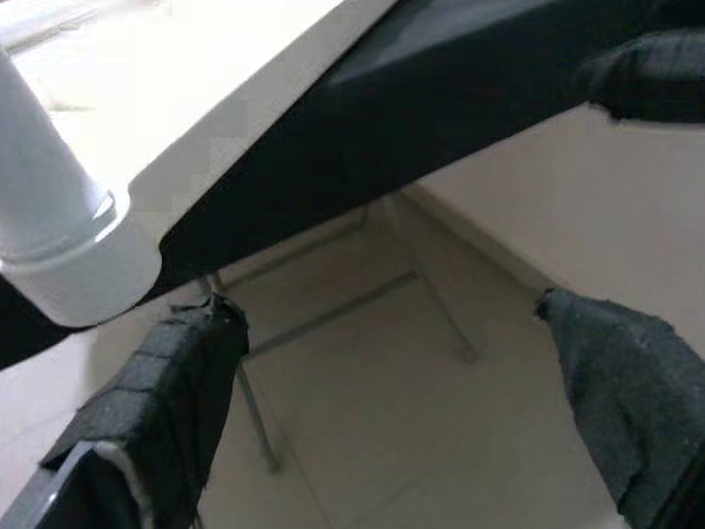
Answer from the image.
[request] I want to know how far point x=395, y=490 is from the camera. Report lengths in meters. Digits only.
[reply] 0.792
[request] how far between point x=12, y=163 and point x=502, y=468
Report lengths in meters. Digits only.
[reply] 0.838
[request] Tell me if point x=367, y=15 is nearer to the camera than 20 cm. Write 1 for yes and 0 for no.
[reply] 0
